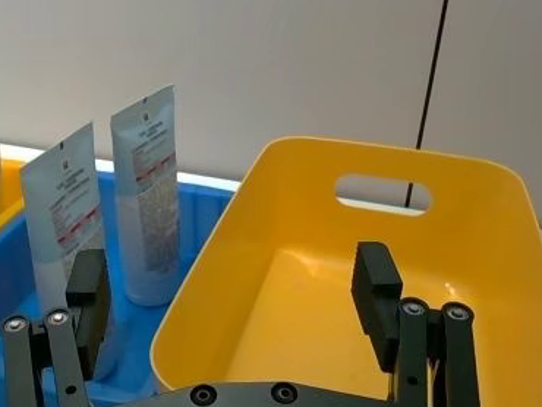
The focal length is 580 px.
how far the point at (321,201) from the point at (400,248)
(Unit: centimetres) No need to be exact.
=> 8cm
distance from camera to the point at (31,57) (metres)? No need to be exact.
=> It's 0.64m away.
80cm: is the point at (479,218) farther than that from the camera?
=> No
